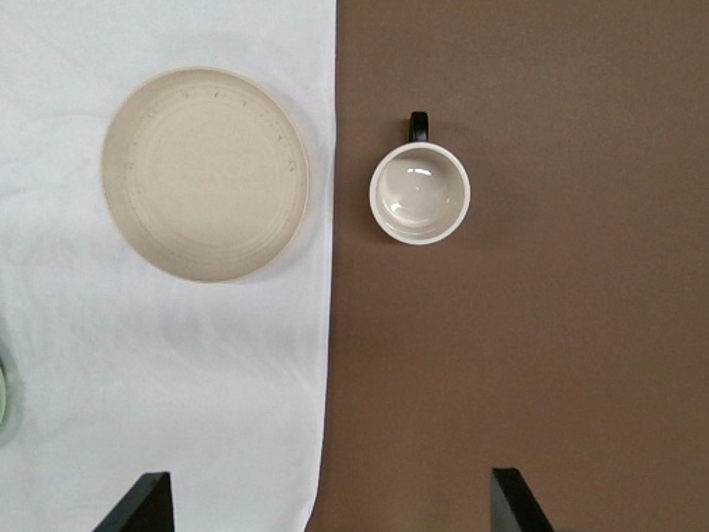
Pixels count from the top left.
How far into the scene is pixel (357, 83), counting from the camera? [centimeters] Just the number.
57.7
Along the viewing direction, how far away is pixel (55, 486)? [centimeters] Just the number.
69.4
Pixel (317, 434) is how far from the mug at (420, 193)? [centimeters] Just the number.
31.4
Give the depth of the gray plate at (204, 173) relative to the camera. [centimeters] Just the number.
60.1
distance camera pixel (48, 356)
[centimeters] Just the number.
66.0
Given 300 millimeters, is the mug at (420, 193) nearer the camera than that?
Nope
